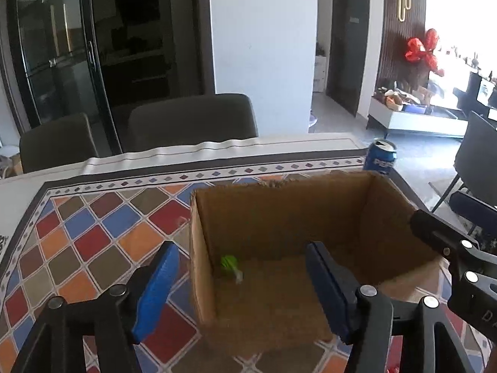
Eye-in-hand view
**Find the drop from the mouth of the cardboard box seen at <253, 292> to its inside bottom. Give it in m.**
0.141

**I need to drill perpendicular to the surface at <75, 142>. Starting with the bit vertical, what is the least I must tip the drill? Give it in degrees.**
65

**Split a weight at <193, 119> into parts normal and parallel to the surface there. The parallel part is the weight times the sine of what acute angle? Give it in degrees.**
63

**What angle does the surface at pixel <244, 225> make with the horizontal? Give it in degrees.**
88

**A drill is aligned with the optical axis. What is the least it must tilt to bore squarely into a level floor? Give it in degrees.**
50

